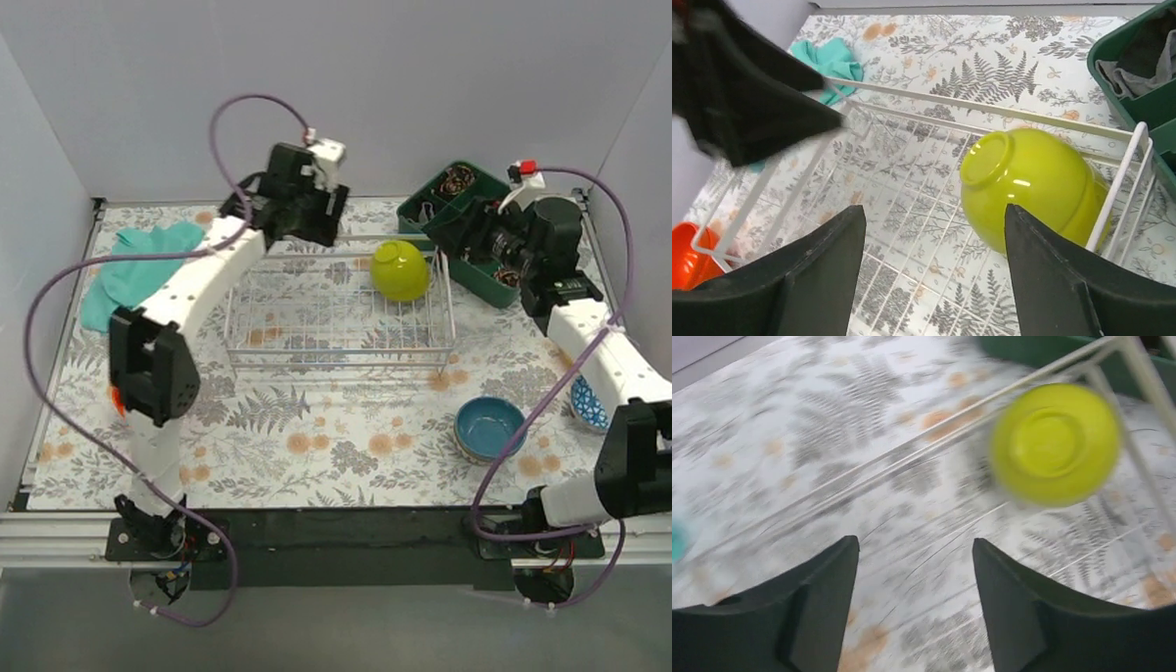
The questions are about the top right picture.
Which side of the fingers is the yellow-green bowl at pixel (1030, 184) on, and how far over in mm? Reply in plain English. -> In the left-right direction, the yellow-green bowl at pixel (1030, 184) is displaced from the claw by 69 mm right.
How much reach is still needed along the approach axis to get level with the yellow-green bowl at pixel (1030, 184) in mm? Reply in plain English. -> To be level with the yellow-green bowl at pixel (1030, 184), the gripper must still advance 89 mm.
